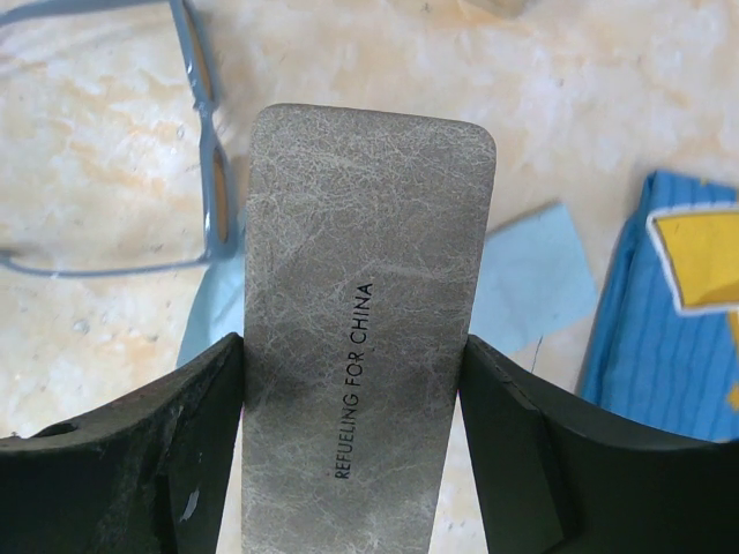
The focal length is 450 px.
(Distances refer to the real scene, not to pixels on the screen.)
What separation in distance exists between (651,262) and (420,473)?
0.186 metres

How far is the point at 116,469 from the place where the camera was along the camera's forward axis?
0.069 meters

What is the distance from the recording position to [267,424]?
0.448 feet

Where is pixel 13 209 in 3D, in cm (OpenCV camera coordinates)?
(-20.9, -4.2, 26.3)

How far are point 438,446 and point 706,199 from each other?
0.692 ft

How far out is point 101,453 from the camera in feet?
0.213

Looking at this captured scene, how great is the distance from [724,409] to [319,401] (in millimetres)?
252

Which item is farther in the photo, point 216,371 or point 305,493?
point 305,493

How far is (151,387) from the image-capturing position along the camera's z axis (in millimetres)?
98

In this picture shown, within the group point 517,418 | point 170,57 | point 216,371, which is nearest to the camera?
point 517,418

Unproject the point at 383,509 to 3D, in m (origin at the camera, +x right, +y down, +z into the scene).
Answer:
(0.005, 0.072, 0.142)

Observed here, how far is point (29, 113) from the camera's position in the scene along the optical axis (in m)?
0.258

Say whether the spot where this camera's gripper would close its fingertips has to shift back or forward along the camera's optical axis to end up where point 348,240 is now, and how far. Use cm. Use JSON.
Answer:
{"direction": "back", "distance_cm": 2.5}

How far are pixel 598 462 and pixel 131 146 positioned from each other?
27.9 centimetres

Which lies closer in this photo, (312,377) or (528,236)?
(312,377)

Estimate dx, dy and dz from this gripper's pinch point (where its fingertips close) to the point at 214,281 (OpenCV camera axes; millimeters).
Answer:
(-86, -20, 113)

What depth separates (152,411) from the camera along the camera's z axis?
0.273 feet

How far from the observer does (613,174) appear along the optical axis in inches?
10.31

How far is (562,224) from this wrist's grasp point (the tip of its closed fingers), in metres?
0.167

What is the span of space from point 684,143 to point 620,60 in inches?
2.40

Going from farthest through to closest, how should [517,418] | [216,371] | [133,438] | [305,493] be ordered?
[305,493], [216,371], [517,418], [133,438]

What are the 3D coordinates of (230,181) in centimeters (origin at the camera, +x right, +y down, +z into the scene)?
(-8.0, -5.7, 26.0)

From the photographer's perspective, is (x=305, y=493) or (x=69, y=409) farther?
(x=69, y=409)

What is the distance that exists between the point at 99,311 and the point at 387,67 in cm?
22.1

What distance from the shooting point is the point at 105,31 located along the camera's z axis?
0.254 metres

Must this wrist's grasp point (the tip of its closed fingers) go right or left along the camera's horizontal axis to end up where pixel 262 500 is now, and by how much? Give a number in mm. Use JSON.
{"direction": "left", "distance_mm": 30}

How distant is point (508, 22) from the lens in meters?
0.254
